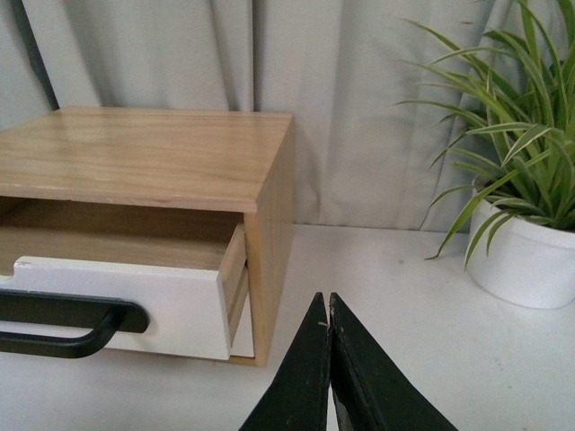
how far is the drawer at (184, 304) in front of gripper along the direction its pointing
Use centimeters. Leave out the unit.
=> 9.8
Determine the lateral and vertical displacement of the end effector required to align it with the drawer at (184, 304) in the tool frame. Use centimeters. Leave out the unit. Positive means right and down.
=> [-7.6, 9.5]
